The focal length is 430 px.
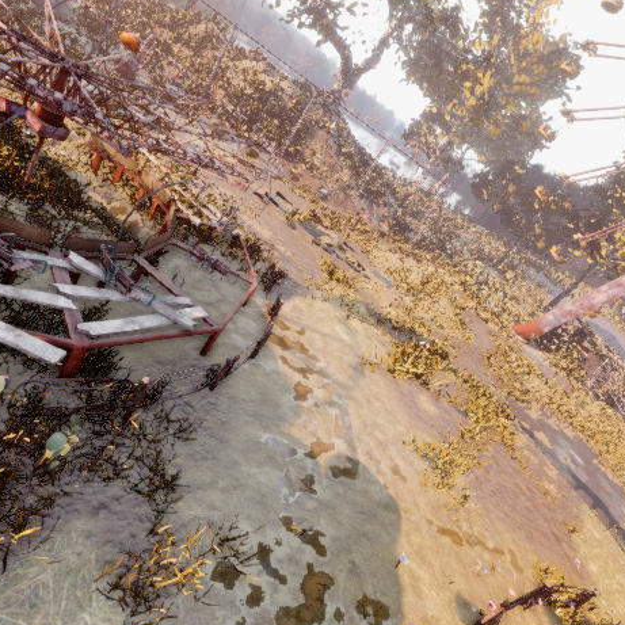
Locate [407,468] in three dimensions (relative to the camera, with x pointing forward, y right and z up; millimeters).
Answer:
(11297, 2561, -4127)

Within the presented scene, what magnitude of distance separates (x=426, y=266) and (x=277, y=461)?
89.7 feet

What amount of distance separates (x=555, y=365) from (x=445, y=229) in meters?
25.1

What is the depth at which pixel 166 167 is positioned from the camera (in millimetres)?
16181

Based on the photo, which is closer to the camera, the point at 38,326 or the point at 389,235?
the point at 38,326

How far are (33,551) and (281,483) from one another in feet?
13.6

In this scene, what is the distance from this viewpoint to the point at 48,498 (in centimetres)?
606

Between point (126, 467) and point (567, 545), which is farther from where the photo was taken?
point (567, 545)

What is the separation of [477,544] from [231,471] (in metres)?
6.64

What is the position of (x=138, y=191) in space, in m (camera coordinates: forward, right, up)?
(14.64, -5.54, 3.92)

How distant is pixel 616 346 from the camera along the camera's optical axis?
54458 mm

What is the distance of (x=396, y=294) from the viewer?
2301cm

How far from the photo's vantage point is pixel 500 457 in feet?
48.5

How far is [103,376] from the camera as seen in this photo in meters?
8.22

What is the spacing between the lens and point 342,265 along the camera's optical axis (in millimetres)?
22663

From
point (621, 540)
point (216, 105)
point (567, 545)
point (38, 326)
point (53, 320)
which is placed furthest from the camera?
point (216, 105)

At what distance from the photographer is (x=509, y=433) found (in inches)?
640

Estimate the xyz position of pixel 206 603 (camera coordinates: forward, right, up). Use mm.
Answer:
(6130, -1424, -4024)

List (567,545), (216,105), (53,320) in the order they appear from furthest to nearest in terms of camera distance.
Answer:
(216,105)
(567,545)
(53,320)

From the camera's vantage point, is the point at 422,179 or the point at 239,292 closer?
the point at 239,292

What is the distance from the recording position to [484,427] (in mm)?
16006

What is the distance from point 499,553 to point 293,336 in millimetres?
8115

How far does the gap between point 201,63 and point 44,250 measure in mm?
33821
